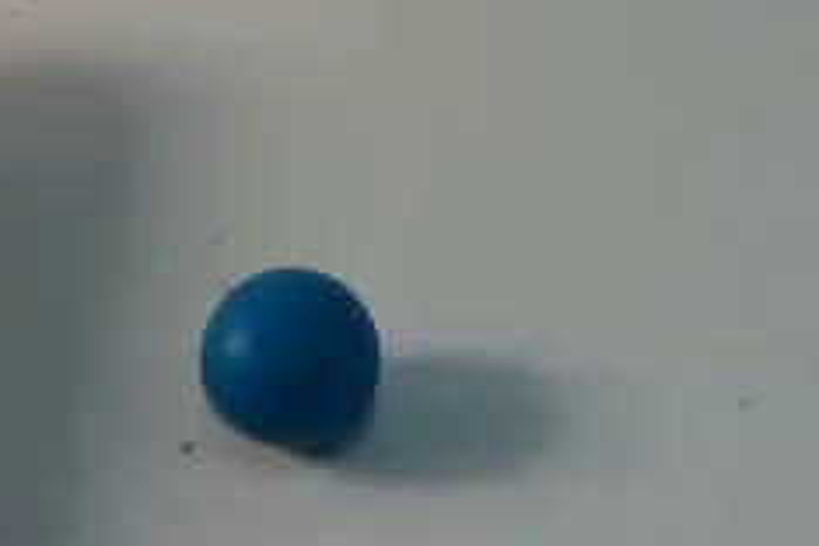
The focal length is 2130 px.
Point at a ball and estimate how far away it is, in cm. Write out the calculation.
Position in the image: (292, 351)
Opposite edges: (204, 331), (375, 382)
Span in the image = √((375 - 204)² + (382 - 331)²) = 178 px
Actual span ≈ 3.9 cm
Distance = focal length · actual span / span in the image = 2130 · 3.9 / 178 = 46.7 cm
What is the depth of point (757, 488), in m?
0.47
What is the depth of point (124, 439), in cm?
49.0
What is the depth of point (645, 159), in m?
0.55
